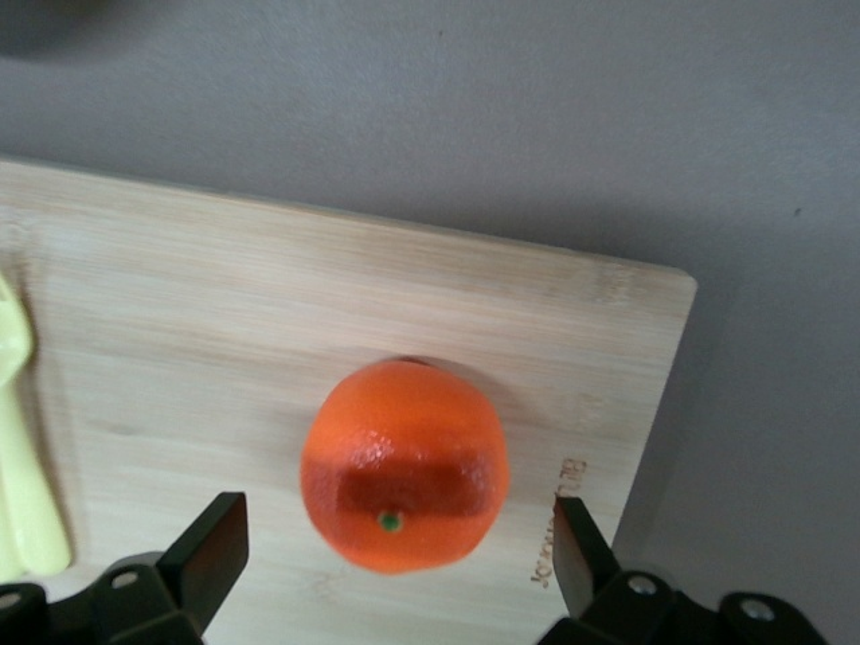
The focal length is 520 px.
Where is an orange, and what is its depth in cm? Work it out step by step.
Pixel: (405, 456)
Edge pixels: (360, 564), (449, 373)
Size in the image = √((449 − 360)² + (564 − 373)²) = 211 px
Actual size ≈ 7.3 cm
Distance = focal length × actual size ÷ size in the image = 520 × 7.3 ÷ 211 = 18.0 cm
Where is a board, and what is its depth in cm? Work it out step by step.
Pixel: (202, 319)
Edge pixels: (23, 387), (631, 484)
Size in the image = √((631 − 23)² + (484 − 387)²) = 616 px
Actual size ≈ 26.6 cm
Distance = focal length × actual size ÷ size in the image = 520 × 26.6 ÷ 616 = 22.5 cm
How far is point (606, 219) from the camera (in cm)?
20.3
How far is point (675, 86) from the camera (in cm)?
18.7
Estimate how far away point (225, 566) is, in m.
0.137
